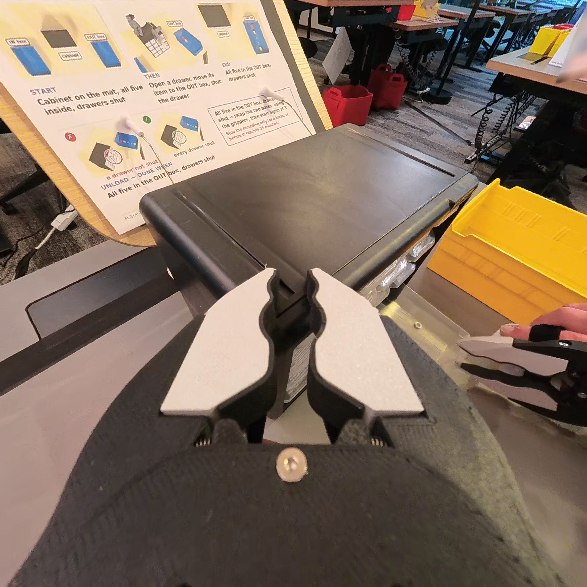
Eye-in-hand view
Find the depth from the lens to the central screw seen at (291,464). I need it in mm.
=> About 51 millimetres from the camera.
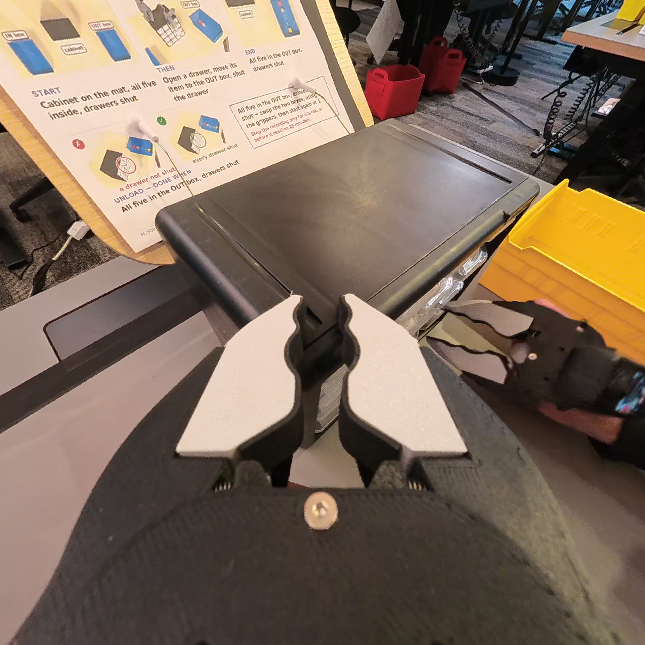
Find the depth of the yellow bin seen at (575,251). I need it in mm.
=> About 476 millimetres from the camera.
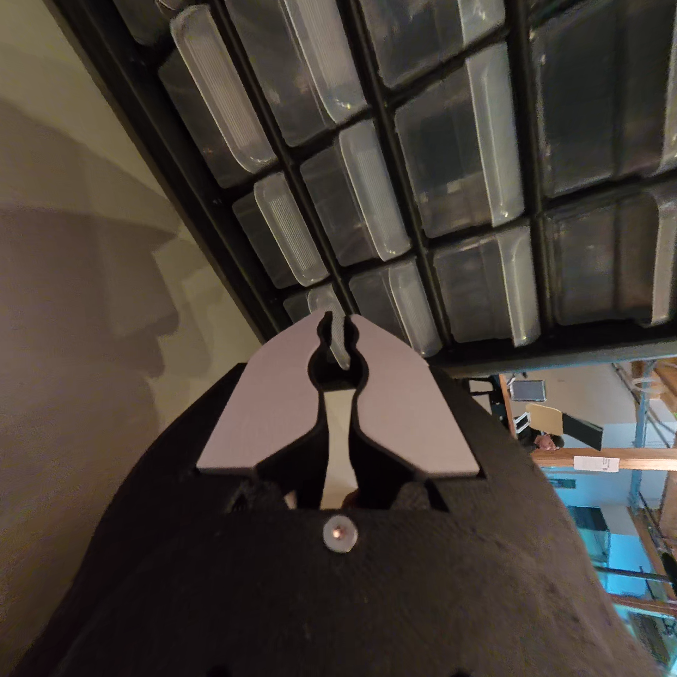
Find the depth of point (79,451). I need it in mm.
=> About 99 millimetres from the camera.
